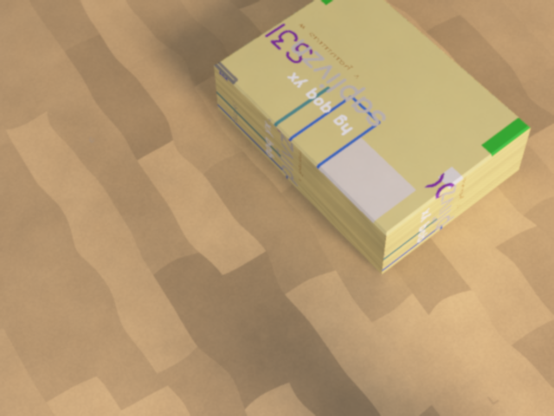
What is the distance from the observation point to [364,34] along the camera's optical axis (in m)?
0.431

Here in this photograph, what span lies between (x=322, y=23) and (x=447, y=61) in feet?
0.154

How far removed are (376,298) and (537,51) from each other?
123 millimetres

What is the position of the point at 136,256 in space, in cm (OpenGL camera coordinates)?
(-4.8, -1.7, -41.8)

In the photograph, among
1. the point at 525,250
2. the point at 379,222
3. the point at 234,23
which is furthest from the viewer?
the point at 234,23

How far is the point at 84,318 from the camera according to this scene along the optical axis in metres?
0.406

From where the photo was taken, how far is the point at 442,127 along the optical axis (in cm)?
41.0

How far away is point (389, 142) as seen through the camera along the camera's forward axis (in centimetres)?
40.7

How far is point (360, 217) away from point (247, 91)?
61 mm

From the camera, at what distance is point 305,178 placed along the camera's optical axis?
1.370 feet

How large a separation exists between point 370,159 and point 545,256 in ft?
0.230

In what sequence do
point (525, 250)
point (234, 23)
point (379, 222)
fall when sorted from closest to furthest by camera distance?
point (379, 222) < point (525, 250) < point (234, 23)

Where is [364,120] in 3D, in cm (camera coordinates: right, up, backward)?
(3.0, 3.0, -41.2)

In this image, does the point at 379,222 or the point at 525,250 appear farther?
the point at 525,250

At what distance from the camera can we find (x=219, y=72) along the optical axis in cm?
42.6

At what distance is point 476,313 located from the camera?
1.327 ft

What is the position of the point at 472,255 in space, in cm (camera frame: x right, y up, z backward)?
(6.7, -1.6, -41.6)

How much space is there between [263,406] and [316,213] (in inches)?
2.91

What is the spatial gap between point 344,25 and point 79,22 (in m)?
0.108

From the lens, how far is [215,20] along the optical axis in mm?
471

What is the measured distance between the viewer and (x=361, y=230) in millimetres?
404

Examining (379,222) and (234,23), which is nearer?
(379,222)

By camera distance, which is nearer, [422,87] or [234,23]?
[422,87]
